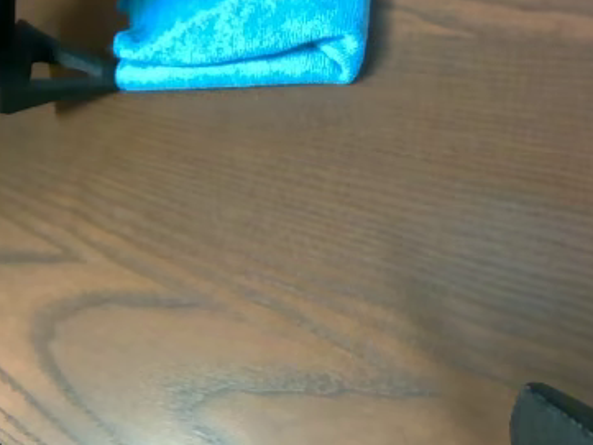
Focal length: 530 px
> camera distance: point (68, 119) less than point (120, 389)? (Y/N)
N.
> How far off is point (211, 291) from whoever took this picture?
26.3 cm.
> How long would a straight line from point (211, 291) to point (301, 253) be?
4.9 cm.
> Estimate the camera's range to point (263, 146).
29.2 cm.
> How far does point (153, 128) lie from the point of view of this shot?
31.6 cm.
> how far is point (68, 119) from point (41, 86) in real life
3.6 cm.
> Depth order question: does point (41, 86) come after point (301, 253) going away from the camera? (Y/N)
Y.
